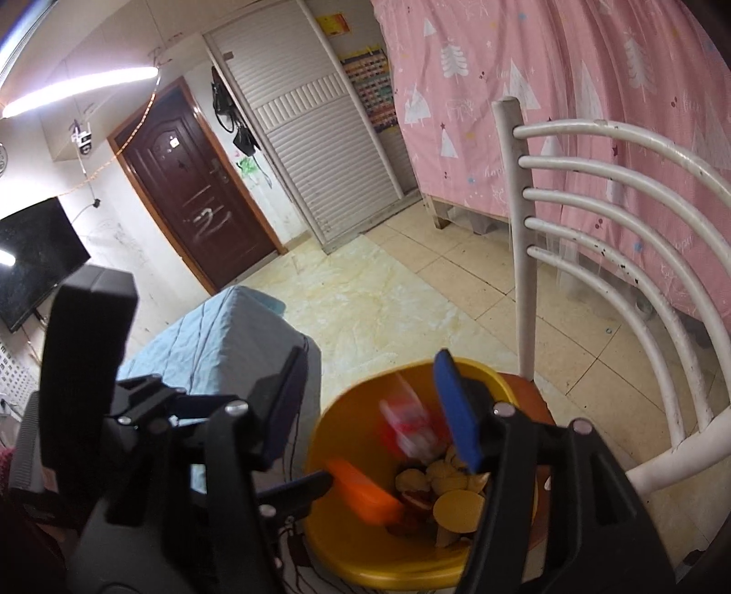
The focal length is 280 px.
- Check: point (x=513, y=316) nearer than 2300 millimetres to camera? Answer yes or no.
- yes
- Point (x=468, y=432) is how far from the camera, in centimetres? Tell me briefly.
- Point (x=468, y=432) lies at roughly 7.2 centimetres from the camera.
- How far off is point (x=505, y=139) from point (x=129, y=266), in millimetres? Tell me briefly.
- In the real scene, point (x=129, y=266) and point (x=505, y=139) are separated by 2639 millimetres, point to point.
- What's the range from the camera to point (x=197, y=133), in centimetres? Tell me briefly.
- The distance between the lens and point (x=197, y=133) is 189.3 centimetres.
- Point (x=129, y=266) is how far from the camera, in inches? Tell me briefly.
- Point (x=129, y=266) sits 68.1 inches from the camera.
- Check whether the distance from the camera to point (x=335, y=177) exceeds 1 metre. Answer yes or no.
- yes
